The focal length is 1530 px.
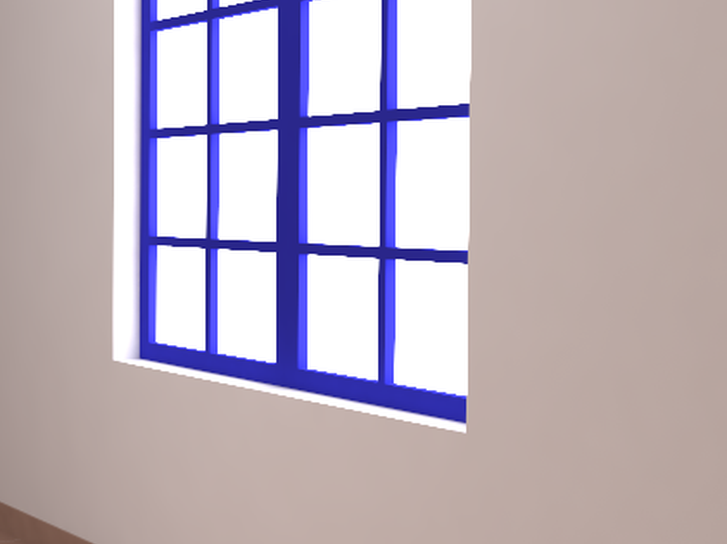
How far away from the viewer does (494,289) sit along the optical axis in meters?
3.32

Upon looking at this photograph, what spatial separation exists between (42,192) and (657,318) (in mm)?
2821

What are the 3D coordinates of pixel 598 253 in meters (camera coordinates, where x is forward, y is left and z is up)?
(3.07, -0.45, 0.04)

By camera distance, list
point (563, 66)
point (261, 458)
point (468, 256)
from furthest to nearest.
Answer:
point (261, 458) > point (468, 256) > point (563, 66)

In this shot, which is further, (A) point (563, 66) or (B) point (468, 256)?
(B) point (468, 256)

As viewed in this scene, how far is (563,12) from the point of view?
3.14 m

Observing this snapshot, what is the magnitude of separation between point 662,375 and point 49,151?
2.81 metres

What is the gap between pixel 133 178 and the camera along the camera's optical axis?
4807 millimetres

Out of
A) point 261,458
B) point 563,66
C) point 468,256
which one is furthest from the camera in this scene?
point 261,458

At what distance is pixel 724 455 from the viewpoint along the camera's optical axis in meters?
2.84

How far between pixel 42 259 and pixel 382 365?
184cm

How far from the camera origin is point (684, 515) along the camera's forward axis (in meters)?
2.91

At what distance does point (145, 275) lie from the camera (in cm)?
481

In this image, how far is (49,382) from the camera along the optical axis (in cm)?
519

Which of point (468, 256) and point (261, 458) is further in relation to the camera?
point (261, 458)

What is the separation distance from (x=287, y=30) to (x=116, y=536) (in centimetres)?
173

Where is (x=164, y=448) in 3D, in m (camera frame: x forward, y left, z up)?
(4.53, 0.59, -0.52)

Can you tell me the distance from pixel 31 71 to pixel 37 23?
0.56ft

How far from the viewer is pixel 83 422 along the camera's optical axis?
497cm

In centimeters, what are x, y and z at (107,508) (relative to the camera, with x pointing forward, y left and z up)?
(484, 81, -76)

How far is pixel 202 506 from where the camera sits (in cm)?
435

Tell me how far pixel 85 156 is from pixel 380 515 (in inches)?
72.6
